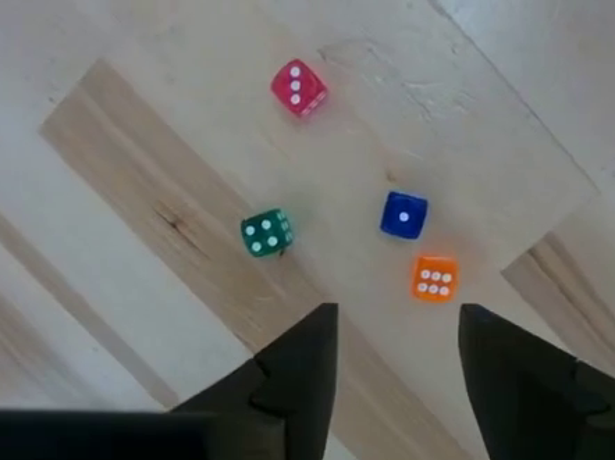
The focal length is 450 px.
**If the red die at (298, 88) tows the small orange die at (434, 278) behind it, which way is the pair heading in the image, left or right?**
Left

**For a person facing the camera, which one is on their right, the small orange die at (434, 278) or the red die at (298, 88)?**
The red die

